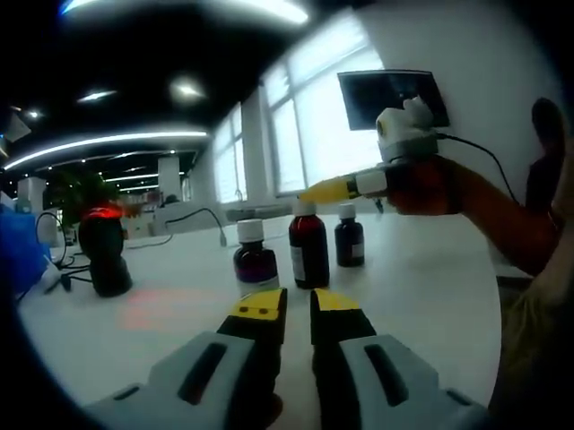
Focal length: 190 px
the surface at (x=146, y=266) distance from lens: 36.7 cm.
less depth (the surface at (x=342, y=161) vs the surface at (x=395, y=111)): The surface at (x=395, y=111).
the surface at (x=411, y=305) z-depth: 15.0 cm.
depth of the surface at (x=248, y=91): 251.8 cm.
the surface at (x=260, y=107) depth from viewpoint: 233.5 cm.
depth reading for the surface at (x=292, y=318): 17.5 cm.
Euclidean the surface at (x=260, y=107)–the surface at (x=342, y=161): 152.6 cm.
